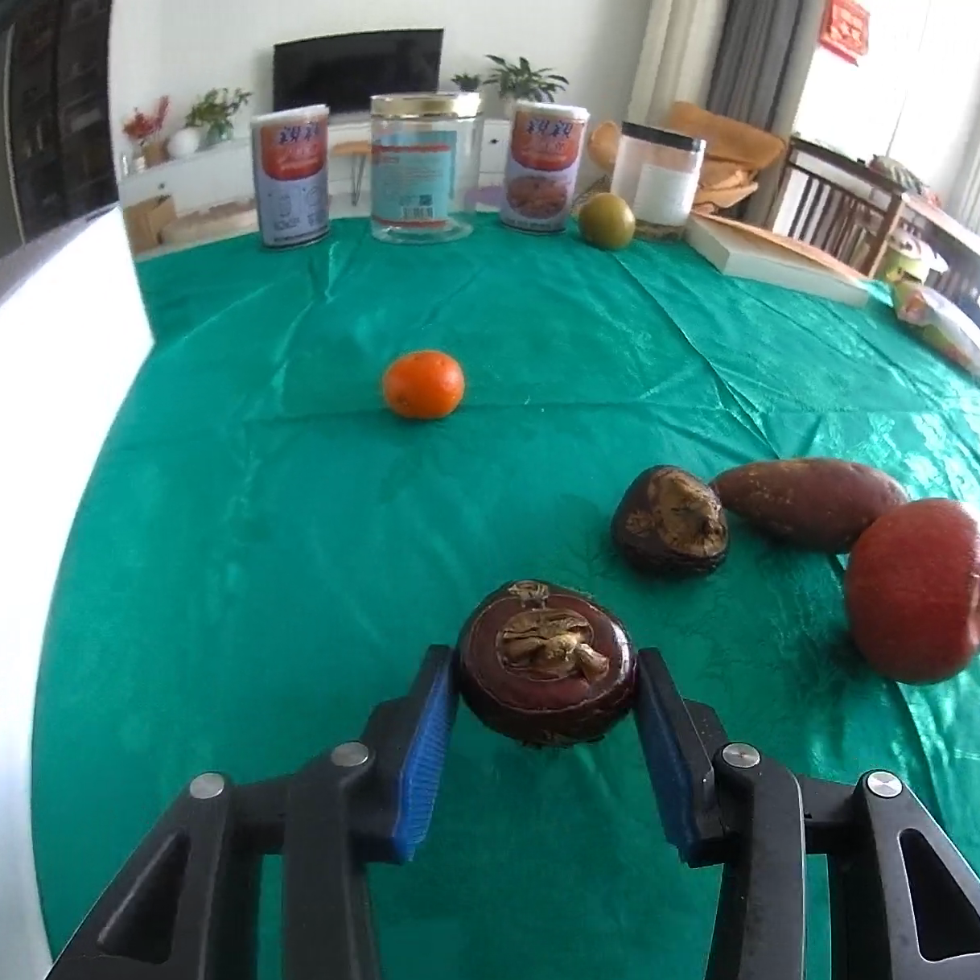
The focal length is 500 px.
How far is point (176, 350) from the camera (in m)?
0.223
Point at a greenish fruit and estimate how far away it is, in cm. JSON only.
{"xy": [607, 220], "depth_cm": 35.2}
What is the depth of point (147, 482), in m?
0.164
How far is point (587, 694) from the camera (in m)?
0.102
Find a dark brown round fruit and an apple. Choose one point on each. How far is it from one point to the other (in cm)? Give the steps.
Dark brown round fruit: at (546, 681), depth ≈ 10.4 cm
Apple: at (923, 592), depth ≈ 12.3 cm
Gap in the image plane ≈ 12.1 cm
Depth gap = 12.3 - 10.4 = 1.9 cm
Distance = sqrt(gap in the image plane^2 + depth gap^2) = sqrt(12.1^2 + 1.9^2) = 12.2 cm
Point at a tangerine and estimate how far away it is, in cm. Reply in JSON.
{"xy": [424, 385], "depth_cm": 19.1}
